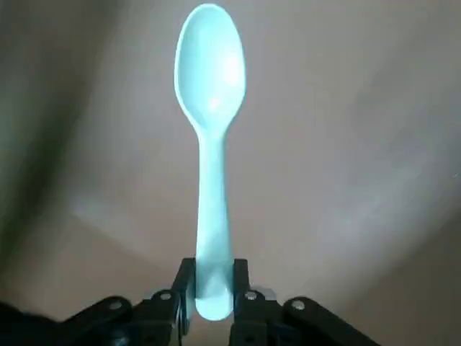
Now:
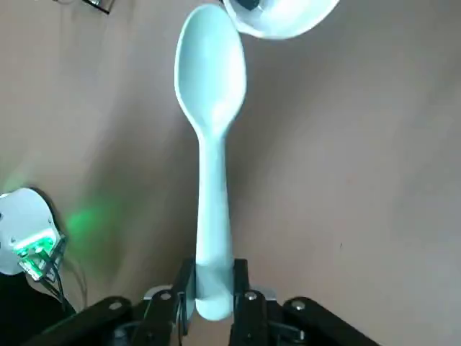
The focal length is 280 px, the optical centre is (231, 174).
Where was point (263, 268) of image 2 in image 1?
[128, 189]
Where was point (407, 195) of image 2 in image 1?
[259, 113]
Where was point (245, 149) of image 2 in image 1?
[99, 55]
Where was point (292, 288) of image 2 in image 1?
[158, 208]
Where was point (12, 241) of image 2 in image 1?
out of view
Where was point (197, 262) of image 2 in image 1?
moved
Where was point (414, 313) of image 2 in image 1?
[262, 224]
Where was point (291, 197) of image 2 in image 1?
[151, 113]
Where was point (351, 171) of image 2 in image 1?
hidden
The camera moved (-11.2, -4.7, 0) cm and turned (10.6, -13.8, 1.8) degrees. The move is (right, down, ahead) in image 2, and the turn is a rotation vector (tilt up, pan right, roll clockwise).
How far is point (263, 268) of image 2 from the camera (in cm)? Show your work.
In image 1: (128, 189)
Lens distortion: small
Corrected for the turn = (128, 189) rotated by (-10.6, 13.8, -1.8) degrees = (199, 242)
Parallax in x = 199 - 263 = -64 px
Pixels from centre = 199 - 231 = -32 px
Depth = (focal length * move right - pixels from centre * move ahead) / parallax = (280 * (-11.2) - (-32) * 0) / (-64) = (-3136 - 0) / (-64) = -3136 / (-64) = 49.0 cm
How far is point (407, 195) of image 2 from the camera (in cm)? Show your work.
In image 1: (259, 113)
Lens distortion: small
Corrected for the turn = (259, 113) rotated by (-10.6, 13.8, -1.8) degrees = (328, 162)
Parallax in x = 328 - 407 = -79 px
Pixels from centre = 328 - 231 = 97 px
Depth = (focal length * move right - pixels from centre * move ahead) / parallax = (280 * (-11.2) - 97 * 0) / (-79) = (-3136 - 0) / (-79) = -3136 / (-79) = 39.7 cm
